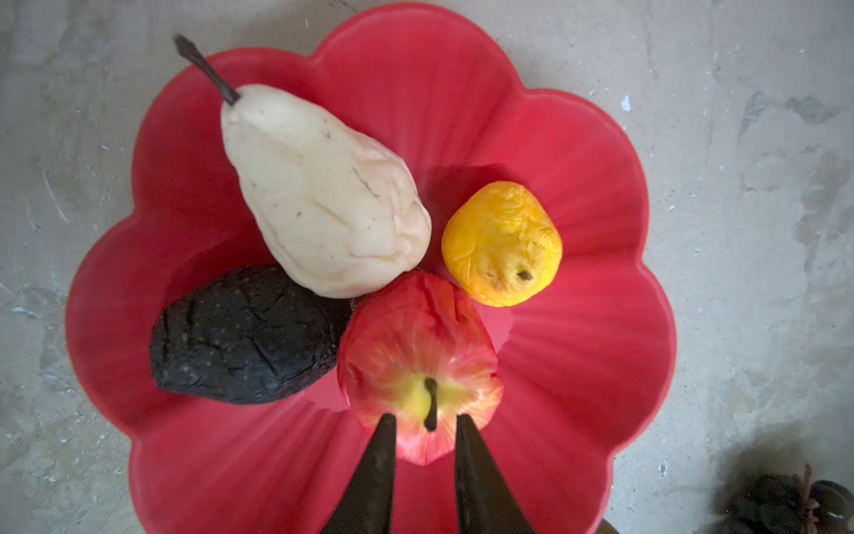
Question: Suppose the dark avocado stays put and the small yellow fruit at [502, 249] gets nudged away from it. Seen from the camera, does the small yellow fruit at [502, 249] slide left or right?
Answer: right

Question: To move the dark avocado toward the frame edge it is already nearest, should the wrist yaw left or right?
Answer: right

